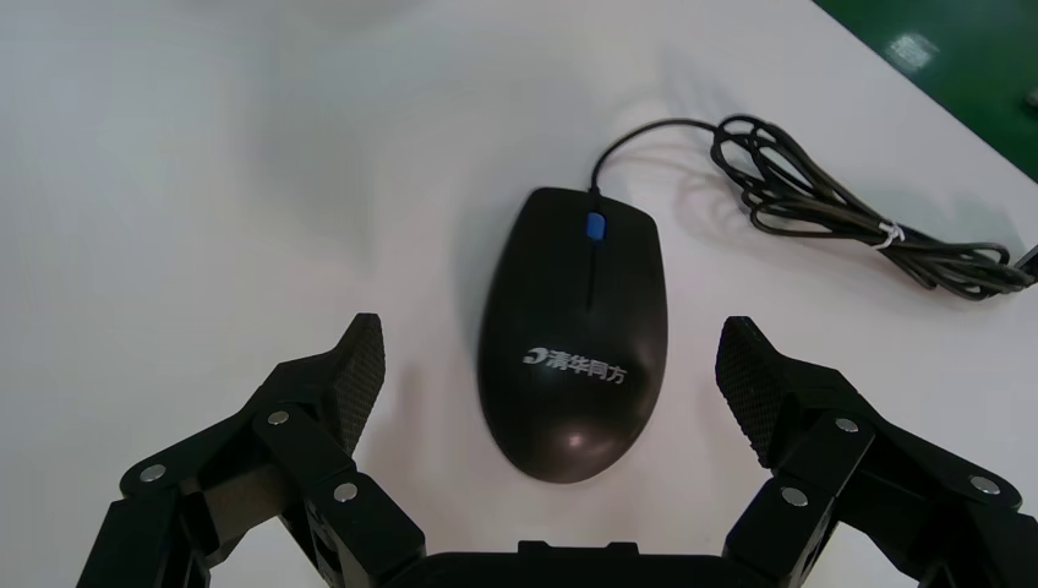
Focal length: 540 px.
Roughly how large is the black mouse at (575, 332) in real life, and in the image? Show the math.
Actual size ~ 10.7 cm
Opposite edges: (546, 481), (603, 197)
Size in pixels = sqrt((603 - 546)**2 + (481 - 197)**2) = 290 px
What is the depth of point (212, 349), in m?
0.18
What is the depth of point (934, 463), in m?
0.09
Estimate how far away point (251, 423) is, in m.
0.10
